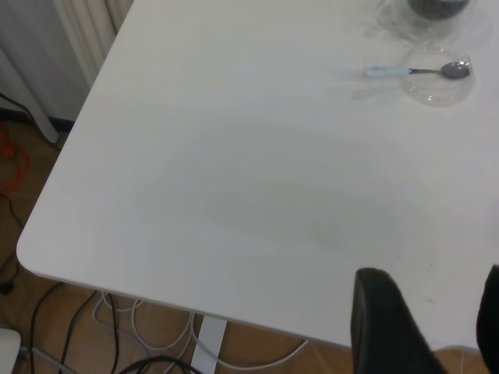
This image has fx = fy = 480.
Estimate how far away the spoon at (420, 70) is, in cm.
56.7
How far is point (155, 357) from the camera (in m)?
1.310
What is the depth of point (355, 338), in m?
0.123
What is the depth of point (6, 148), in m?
1.588
